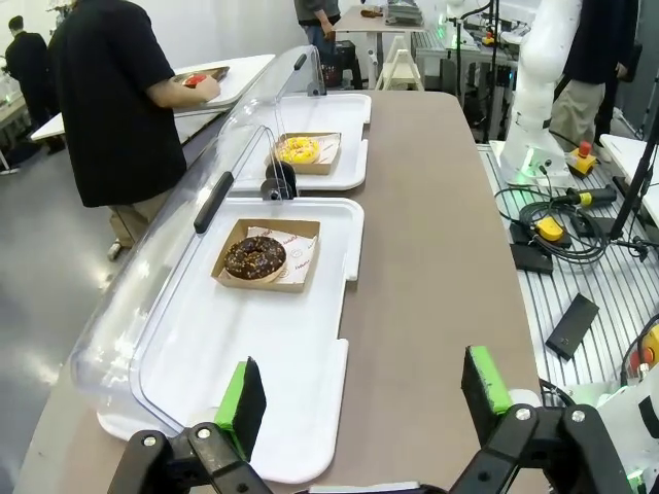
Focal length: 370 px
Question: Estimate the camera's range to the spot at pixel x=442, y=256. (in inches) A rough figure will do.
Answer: 22 inches.

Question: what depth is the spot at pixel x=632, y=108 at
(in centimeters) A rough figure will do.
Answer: 260 centimeters.

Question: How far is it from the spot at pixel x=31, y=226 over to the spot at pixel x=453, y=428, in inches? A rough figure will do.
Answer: 124 inches.

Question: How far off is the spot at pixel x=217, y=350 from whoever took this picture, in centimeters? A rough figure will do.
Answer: 46 centimeters.

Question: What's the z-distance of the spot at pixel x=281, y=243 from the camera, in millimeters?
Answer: 589 millimeters.

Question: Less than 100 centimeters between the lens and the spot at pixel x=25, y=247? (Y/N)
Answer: N.

